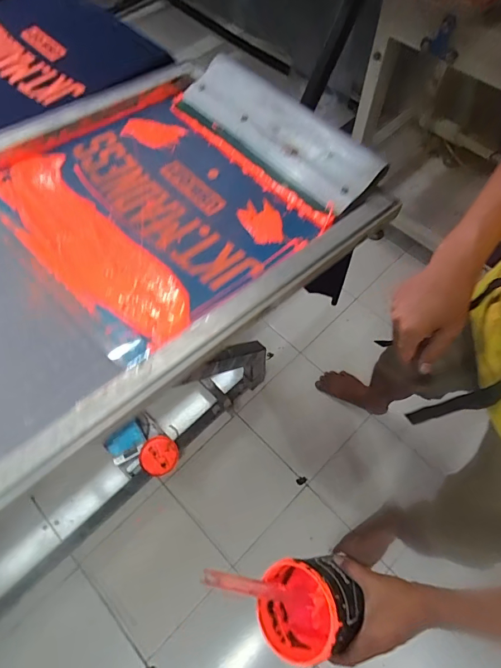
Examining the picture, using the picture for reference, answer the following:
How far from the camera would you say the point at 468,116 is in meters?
1.56

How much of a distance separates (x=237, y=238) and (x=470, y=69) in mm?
768

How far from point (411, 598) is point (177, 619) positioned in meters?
0.84

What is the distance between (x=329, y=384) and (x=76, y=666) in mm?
974

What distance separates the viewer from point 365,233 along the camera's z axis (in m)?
0.55

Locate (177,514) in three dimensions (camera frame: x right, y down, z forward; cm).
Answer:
(-20.8, 51.1, 116.8)

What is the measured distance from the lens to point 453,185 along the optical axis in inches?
66.88

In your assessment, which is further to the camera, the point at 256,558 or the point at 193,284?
the point at 256,558

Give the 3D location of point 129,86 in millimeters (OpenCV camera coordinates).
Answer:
(-193, -396, 658)

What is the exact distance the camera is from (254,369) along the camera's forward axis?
128.1 cm

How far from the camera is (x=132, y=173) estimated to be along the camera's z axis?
0.59m

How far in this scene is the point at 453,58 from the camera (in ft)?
3.00

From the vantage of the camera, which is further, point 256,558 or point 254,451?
point 254,451

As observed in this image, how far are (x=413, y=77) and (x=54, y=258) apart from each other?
1412 millimetres

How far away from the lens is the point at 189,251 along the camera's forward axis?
1.753ft

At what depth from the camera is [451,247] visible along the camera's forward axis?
0.45 meters

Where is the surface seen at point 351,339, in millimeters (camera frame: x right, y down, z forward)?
(343, 20, 1397)

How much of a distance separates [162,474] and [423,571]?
724 millimetres

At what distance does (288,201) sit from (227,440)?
83.3 cm

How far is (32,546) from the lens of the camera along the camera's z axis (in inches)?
42.60

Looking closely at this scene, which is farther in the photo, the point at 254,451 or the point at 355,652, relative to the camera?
the point at 254,451
